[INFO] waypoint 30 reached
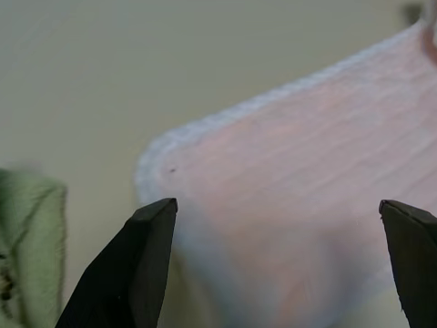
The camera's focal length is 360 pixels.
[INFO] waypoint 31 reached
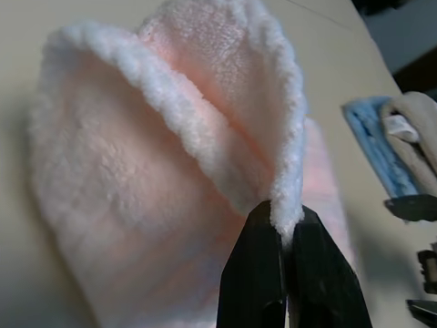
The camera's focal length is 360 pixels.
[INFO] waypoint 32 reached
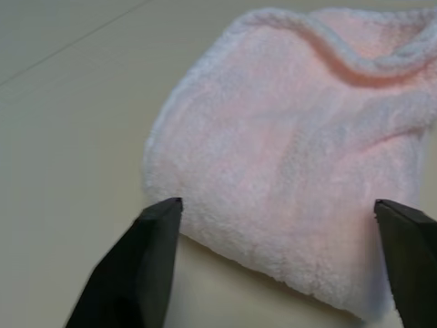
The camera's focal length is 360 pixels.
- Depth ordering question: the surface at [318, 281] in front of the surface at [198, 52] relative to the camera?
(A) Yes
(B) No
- (A) Yes
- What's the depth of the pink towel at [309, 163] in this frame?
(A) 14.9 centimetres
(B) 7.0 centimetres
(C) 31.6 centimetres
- (A) 14.9 centimetres
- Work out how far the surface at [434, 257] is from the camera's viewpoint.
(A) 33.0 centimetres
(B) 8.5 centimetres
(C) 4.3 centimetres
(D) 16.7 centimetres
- (B) 8.5 centimetres
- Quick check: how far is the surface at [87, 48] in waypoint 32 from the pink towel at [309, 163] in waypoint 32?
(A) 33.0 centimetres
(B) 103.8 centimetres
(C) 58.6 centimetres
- (A) 33.0 centimetres
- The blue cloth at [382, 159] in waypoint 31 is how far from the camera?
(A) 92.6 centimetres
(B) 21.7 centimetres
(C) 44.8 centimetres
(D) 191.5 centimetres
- (C) 44.8 centimetres
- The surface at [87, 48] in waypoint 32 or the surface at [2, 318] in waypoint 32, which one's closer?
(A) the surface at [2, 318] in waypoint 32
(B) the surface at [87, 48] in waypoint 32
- (A) the surface at [2, 318] in waypoint 32
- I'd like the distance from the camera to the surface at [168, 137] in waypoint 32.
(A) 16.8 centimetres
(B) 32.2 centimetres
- (A) 16.8 centimetres
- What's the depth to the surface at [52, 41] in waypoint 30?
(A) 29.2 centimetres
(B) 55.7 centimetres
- (A) 29.2 centimetres
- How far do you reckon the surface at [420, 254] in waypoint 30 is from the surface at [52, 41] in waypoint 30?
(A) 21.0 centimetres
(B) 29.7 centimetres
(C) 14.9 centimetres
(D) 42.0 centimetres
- (B) 29.7 centimetres
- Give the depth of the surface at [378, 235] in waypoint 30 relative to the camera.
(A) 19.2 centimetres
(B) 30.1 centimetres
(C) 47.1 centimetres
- (A) 19.2 centimetres
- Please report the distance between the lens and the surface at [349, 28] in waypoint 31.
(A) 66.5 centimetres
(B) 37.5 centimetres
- (A) 66.5 centimetres
